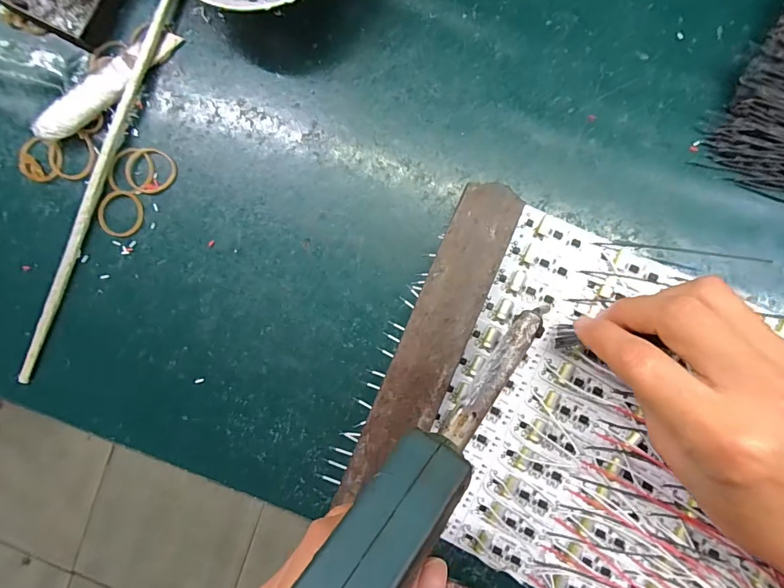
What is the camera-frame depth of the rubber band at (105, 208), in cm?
26.6
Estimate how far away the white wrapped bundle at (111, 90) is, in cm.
26.3
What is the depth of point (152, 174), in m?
0.263
